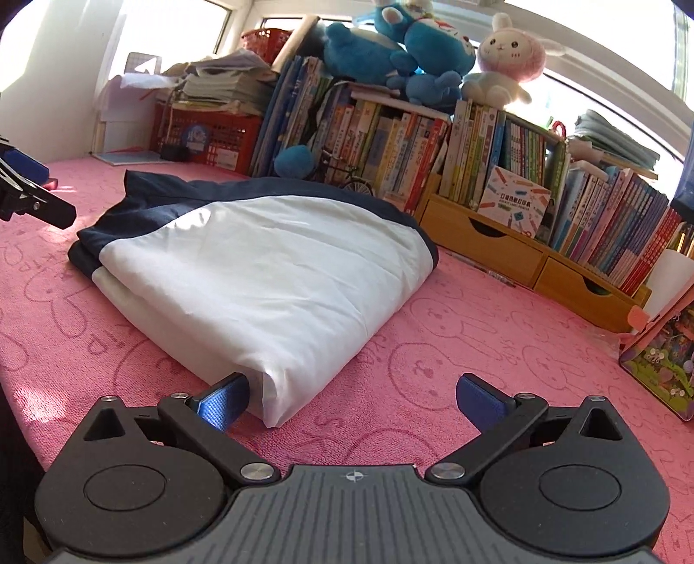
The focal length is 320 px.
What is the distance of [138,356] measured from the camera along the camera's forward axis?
6.03 inches

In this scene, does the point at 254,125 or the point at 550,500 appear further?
the point at 254,125

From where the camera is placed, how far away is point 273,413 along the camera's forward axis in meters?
0.13

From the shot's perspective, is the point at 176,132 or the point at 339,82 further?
the point at 176,132

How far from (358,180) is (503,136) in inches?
11.91

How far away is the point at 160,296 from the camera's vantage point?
153 mm

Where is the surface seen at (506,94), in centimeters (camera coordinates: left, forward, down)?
(-28.8, 47.8, -38.9)

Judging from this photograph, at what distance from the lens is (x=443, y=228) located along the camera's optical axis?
1.824 feet

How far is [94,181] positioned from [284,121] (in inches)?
15.15

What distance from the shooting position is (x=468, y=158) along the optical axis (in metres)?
0.56

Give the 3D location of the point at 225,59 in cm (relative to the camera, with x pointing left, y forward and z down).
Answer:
(27.6, 52.0, -51.8)

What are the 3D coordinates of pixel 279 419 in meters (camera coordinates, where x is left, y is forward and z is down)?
(0.035, 0.144, 0.056)

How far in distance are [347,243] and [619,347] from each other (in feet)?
1.58

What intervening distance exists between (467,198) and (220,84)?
22.17 inches

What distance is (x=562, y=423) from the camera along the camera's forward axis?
0.07 metres

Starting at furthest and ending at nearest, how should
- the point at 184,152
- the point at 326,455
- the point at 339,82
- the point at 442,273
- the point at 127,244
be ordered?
the point at 184,152 > the point at 339,82 > the point at 442,273 > the point at 127,244 > the point at 326,455

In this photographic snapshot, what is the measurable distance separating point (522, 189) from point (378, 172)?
0.28 metres

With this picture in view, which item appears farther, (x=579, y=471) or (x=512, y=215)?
(x=512, y=215)

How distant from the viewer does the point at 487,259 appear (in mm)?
542

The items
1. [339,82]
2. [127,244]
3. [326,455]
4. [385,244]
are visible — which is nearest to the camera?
[326,455]

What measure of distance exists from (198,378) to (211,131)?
0.67 metres

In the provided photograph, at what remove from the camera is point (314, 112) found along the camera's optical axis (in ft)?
1.88

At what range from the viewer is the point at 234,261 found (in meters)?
0.18
